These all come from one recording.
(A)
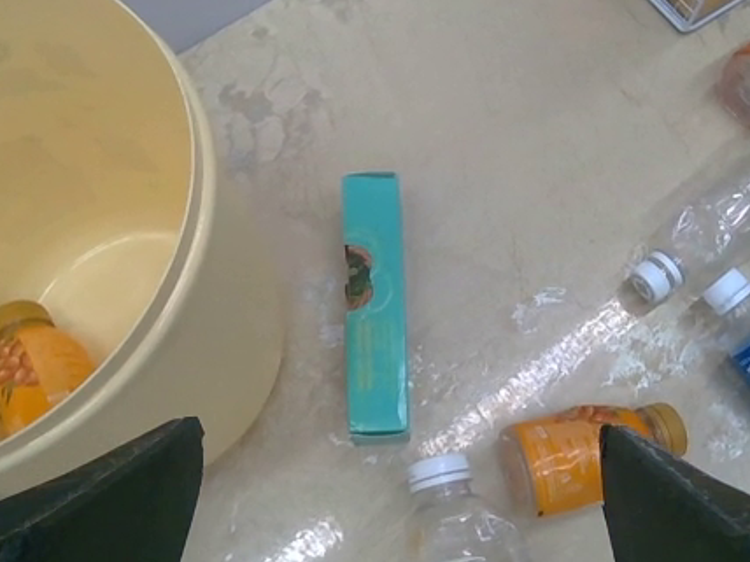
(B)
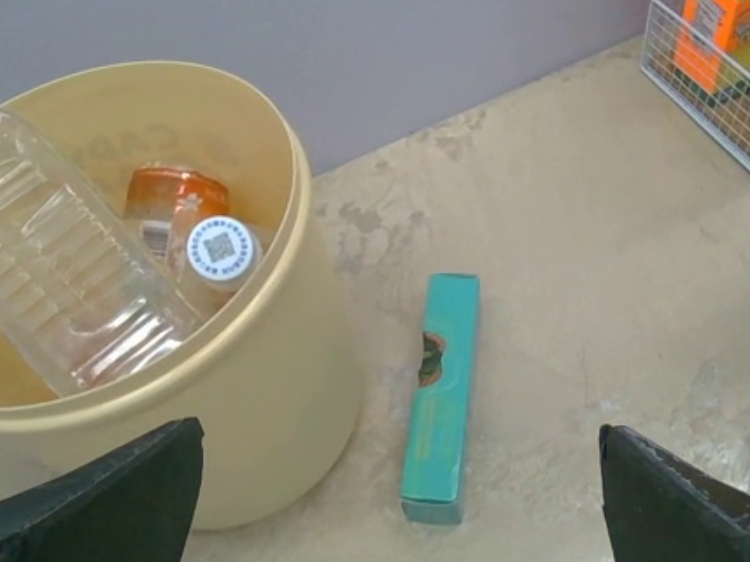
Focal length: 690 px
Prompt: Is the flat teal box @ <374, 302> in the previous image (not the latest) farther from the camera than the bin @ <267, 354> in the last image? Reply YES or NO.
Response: YES

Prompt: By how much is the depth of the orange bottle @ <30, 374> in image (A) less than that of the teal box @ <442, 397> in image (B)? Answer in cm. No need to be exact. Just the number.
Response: 8

